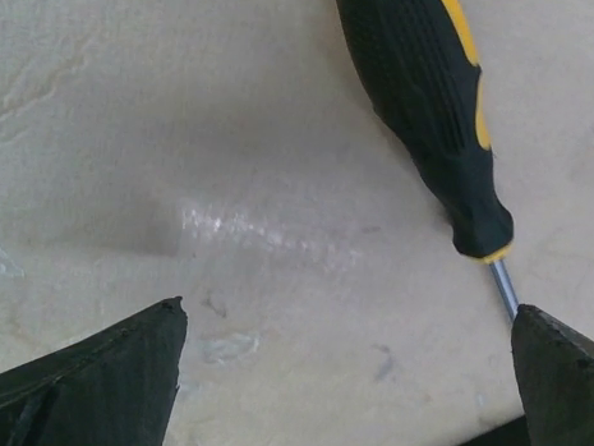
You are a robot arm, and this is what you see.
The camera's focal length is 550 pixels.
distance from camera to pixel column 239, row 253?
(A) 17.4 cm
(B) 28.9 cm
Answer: A
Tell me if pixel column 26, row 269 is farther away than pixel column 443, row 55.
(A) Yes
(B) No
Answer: A
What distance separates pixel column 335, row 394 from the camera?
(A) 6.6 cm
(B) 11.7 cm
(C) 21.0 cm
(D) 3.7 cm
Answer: C
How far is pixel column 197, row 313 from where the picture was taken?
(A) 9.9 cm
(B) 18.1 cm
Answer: B
